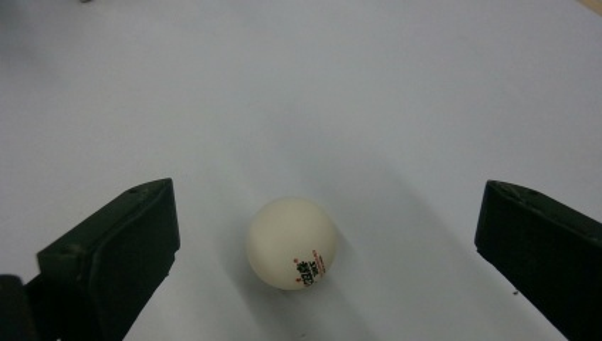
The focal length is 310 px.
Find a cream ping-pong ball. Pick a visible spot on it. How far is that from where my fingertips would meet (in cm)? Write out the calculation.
Where the fingertips would meet: pixel (324, 188), depth ≈ 11.2 cm
Cream ping-pong ball: pixel (291, 237), depth ≈ 11.8 cm
Forward = object depth - fingertip depth = 11.8 - 11.2 = 0.6 cm
Right of the fingertips ≈ -1.2 cm
Down from the fingertips ≈ 1.9 cm
Total distance = √(forward² + right² + down²) = √(0.6² + (-1.2)² + 1.9²) = 2.3 cm
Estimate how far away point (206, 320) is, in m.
0.14
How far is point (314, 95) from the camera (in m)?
0.20
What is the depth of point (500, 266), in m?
0.08
